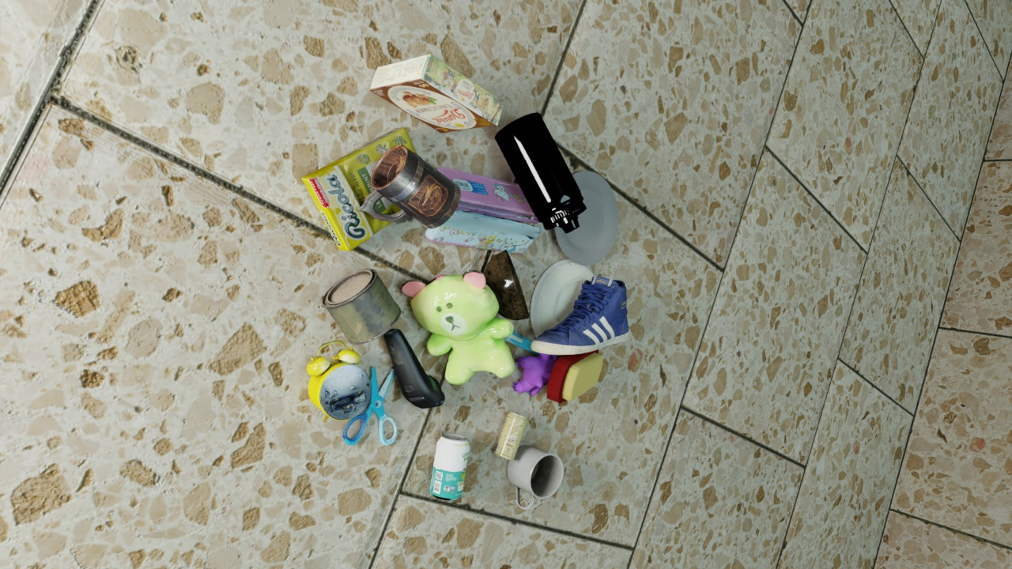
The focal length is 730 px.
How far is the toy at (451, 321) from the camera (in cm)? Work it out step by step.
Edges: (454, 275), (498, 377)
True span parallel to the image plane ≈ 17.9 cm
Span in pixels = sqrt((498 - 454)^2 + (377 - 275)^2) = 111 px
Distance from the camera = focal length * true span / span in pixels = 730 * 17.9 / 111 = 117.7 cm
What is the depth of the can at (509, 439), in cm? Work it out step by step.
Edges: (519, 414), (503, 458)
True span parallel to the image plane ≈ 8.4 cm
Span in pixels = sqrt((519 - 503)^2 + (458 - 414)^2) = 47 px
Distance from the camera = focal length * true span / span in pixels = 730 * 8.4 / 47 = 130.5 cm
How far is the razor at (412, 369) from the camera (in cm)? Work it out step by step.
Edges: (383, 334), (437, 406)
True span parallel to the image plane ≈ 14.3 cm
Span in pixels = sqrt((437 - 383)^2 + (406 - 334)^2) = 90 px
Distance from the camera = focal length * true span / span in pixels = 730 * 14.3 / 90 = 116.0 cm
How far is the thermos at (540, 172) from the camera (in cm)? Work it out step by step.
Edges: (513, 120), (572, 231)
True span parallel to the image plane ≈ 20.8 cm
Span in pixels = sqrt((572 - 513)^2 + (231 - 120)^2) = 126 px
Distance from the camera = focal length * true span / span in pixels = 730 * 20.8 / 126 = 120.5 cm
